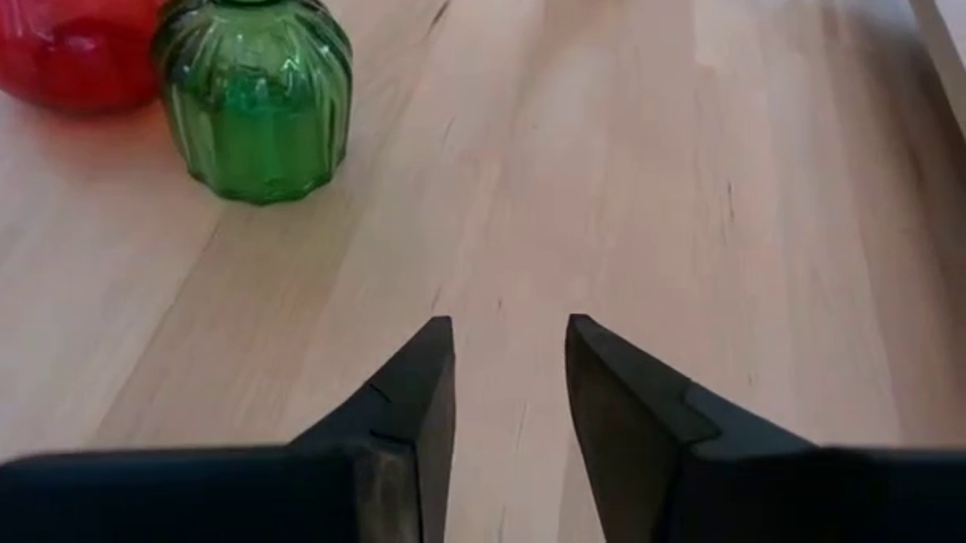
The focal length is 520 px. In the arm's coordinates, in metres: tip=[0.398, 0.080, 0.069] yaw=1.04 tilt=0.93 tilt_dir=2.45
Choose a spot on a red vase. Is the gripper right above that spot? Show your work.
Red vase: pixel (54, 26)
Where the gripper would land: (440, 427)
Offset right in the picture ≈ -0.139 m
Offset up in the picture ≈ 0.110 m
Picture right, in the arm's axes = (cos(yaw), sin(yaw)) = (cos(1.04), sin(1.04)) = (0.506, 0.862)
Picture up, in the arm's axes = (-sin(yaw), cos(yaw)) = (-0.862, 0.506)
Move = offset right × picture right + offset up × picture up = -0.139 × (0.506, 0.862) + 0.110 × (-0.862, 0.506) = (-0.165, -0.064) m
Goal = tip + move = (0.398, 0.080) + (-0.165, -0.064) = (0.233, 0.016) m
Distance to move = √((-0.165)² + (-0.064)²) = 0.177 m
Lined up (within 0.02 m)? 0.177 ≥ 0.02, so no
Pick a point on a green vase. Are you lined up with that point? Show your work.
Green vase: pixel (250, 42)
Where the gripper would land: (440, 427)
Offset right in the picture ≈ -0.072 m
Offset up in the picture ≈ 0.092 m
Picture right, in the arm's axes = (cos(yaw), sin(yaw)) = (cos(1.04), sin(1.04)) = (0.506, 0.862)
Picture up, in the arm's axes = (-sin(yaw), cos(yaw)) = (-0.862, 0.506)
Move = offset right × picture right + offset up × picture up = -0.072 × (0.506, 0.862) + 0.092 × (-0.862, 0.506) = (-0.116, -0.016) m
Goal = tip + move = (0.398, 0.080) + (-0.116, -0.016) = (0.282, 0.064) m
Distance to move = √((-0.116)² + (-0.016)²) = 0.117 m
Lined up (within 0.02 m)? 0.117 ≥ 0.02, so no
